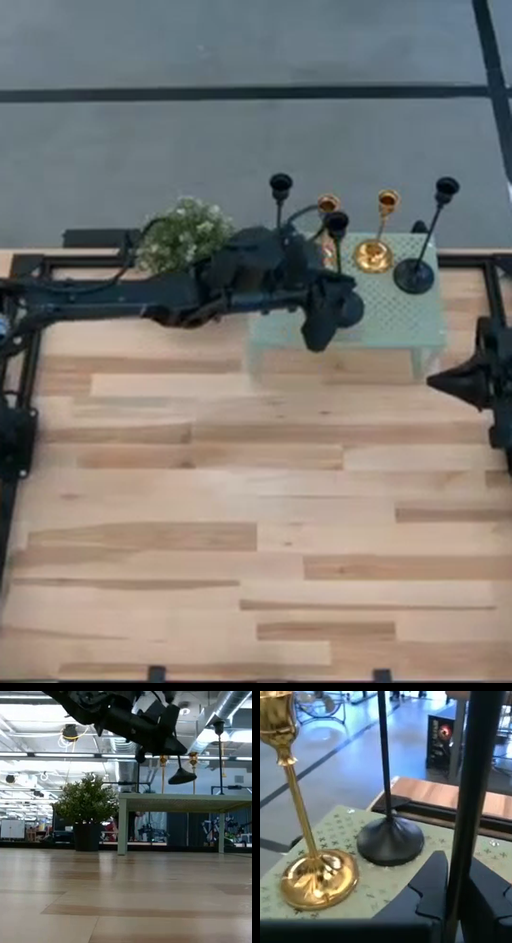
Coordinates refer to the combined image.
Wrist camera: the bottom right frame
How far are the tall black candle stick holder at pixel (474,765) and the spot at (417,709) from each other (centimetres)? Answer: Approx. 395.0 centimetres
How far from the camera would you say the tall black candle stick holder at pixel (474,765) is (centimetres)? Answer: Approx. 5.5 centimetres
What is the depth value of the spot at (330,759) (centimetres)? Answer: Approx. 260.9 centimetres
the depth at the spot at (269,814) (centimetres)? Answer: Approx. 197.3 centimetres
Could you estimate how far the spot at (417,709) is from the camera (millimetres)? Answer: Approx. 3703 millimetres
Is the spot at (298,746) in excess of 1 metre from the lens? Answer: Yes
